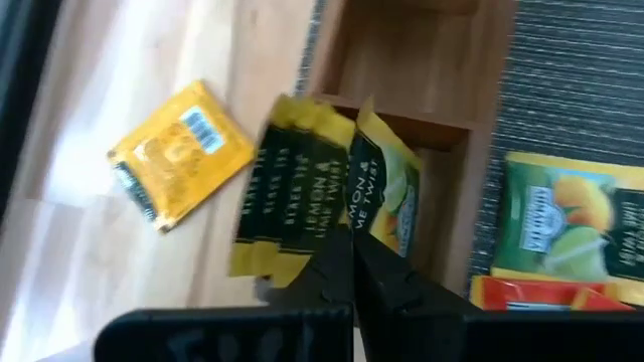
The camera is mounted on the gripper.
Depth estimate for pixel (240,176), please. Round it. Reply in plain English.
I'd estimate 0.19m.
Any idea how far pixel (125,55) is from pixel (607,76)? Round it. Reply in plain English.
I'd say 0.28m.
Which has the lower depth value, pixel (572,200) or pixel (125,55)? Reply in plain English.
Should be pixel (572,200).
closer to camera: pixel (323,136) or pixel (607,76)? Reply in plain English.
Pixel (323,136) is closer to the camera.
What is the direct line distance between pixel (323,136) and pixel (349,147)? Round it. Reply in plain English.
Best guess: 0.01m.
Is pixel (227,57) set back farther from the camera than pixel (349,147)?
yes
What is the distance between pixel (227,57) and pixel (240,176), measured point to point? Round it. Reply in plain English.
Roughly 0.08m in a straight line.
